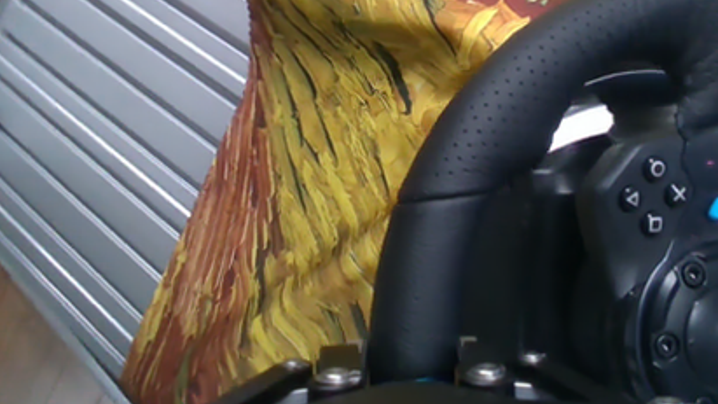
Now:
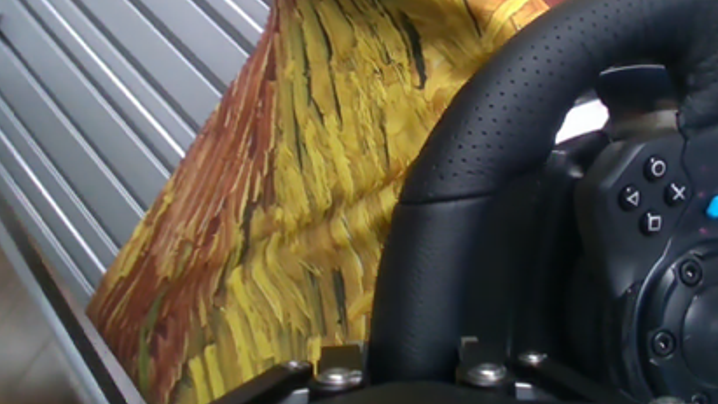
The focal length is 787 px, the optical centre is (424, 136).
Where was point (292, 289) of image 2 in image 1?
[314, 329]
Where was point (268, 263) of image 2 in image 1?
[285, 308]
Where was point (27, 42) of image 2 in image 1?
[21, 126]
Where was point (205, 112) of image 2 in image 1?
[204, 170]
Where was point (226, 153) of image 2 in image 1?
[229, 205]
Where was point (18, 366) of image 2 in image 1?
out of view
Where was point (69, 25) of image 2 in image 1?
[59, 103]
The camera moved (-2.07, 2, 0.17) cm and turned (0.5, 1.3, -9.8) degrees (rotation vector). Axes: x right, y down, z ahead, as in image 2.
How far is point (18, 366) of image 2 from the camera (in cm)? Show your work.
Same point in image 1: out of view, so can't triangulate
Depth ≈ 199.5 cm
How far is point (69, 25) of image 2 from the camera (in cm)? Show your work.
Same point in image 1: (59, 103)
Lens distortion: small
With the camera's turn undone = (59, 103) rotated by (-0.5, -1.3, 9.8) degrees = (48, 46)
Shift in x = 48 − 69 = -21 px
Pixels from centre = 48 − 424 = -376 px
Depth = (focal length × move right − pixels from centre × move ahead) ÷ shift = (787 × (-2.07) − (-376) × 0.17) ÷ (-21) = (-1629.09 − (-63.92)) ÷ (-21) = -1565.17 ÷ (-21) = 74.5 cm
